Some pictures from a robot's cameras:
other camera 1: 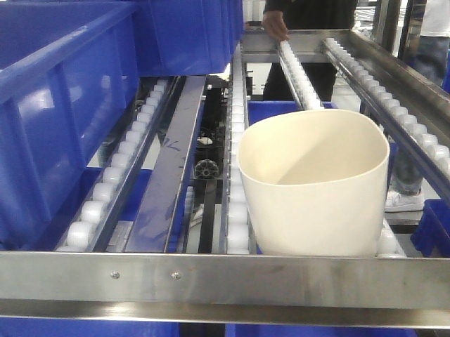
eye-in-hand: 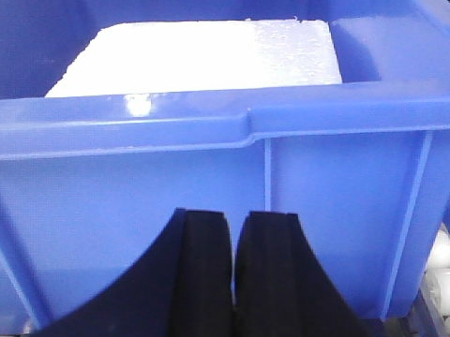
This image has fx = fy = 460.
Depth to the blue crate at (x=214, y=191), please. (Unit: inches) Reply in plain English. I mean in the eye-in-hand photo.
Along the camera's viewing axis, the blue crate at (x=214, y=191) is 8.4 inches out.
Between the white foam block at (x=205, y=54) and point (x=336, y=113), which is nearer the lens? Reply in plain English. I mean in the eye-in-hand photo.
Of point (x=336, y=113) and the white foam block at (x=205, y=54), the shallower in depth is point (x=336, y=113).
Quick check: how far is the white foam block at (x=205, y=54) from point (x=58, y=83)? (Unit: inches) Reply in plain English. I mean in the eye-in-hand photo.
Taking depth into account, the white foam block at (x=205, y=54) and point (x=58, y=83) are 5.3 inches apart.
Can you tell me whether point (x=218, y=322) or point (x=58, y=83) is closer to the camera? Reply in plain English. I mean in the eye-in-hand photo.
Of point (x=218, y=322) and point (x=58, y=83), the lower depth value goes to point (x=218, y=322).
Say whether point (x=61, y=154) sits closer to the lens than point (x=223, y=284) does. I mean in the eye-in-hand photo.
No.
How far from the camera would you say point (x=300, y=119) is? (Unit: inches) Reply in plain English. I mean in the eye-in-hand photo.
Along the camera's viewing axis, point (x=300, y=119) is 6.8 inches out.
